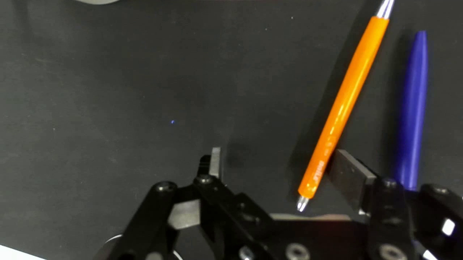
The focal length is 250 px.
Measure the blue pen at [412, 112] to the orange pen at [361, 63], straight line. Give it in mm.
43 millimeters
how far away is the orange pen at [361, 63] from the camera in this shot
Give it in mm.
134 millimeters
